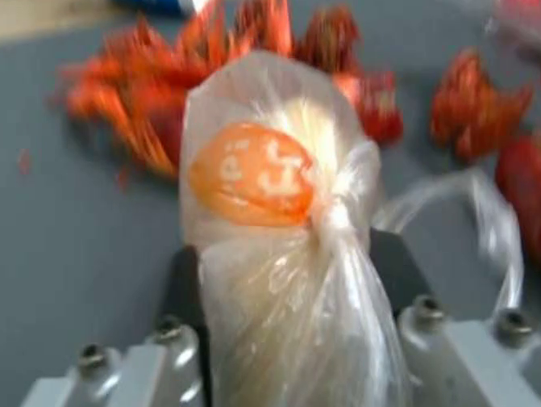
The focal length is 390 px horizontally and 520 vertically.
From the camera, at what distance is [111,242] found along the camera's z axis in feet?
0.524

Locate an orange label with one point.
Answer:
(252, 174)

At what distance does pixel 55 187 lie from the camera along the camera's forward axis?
0.183 meters

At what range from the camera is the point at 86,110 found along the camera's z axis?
184mm

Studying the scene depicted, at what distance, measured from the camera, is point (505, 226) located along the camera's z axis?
16.0cm

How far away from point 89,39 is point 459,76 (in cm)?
27.2

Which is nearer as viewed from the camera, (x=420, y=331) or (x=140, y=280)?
(x=420, y=331)

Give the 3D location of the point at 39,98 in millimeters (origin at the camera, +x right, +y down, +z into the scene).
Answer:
(-148, -50, 242)

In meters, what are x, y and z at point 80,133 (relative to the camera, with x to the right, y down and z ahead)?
(-0.107, -0.029, 0.214)

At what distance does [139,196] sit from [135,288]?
0.045 metres

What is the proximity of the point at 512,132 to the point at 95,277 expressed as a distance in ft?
0.588

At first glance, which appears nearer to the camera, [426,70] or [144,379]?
[144,379]

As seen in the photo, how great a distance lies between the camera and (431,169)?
0.190 m

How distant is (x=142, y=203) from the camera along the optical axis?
0.176 metres

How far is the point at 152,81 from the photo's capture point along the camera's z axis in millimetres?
181

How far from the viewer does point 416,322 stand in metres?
0.090

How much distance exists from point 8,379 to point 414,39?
293mm

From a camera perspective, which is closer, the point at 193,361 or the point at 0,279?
the point at 193,361
